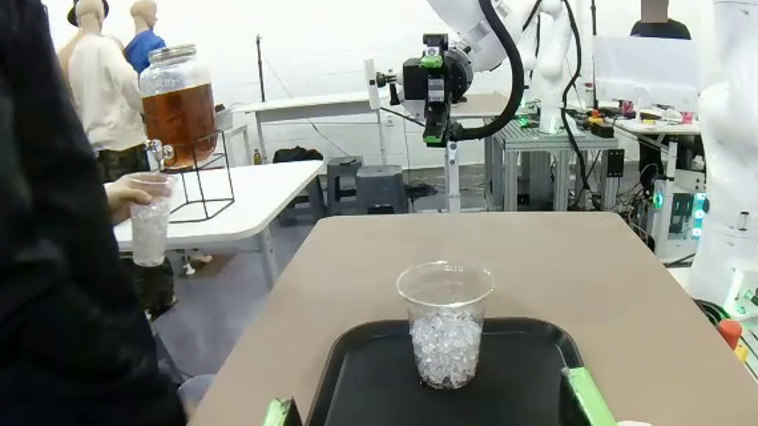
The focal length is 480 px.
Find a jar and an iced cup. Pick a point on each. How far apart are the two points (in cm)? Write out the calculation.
Jar: at (178, 100), depth ≈ 84.4 cm
Iced cup: at (452, 320), depth ≈ 42.0 cm
Difference across the image ≈ 64.7 cm
Depth difference = 84.4 - 42.0 = 42.4 cm
Total distance = sqrt(difference across the image^2 + depth difference^2) = sqrt(64.7^2 + 42.4^2) = 77.4 cm
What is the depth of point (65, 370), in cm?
37.7
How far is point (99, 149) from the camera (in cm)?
191.6
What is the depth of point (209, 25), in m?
3.553
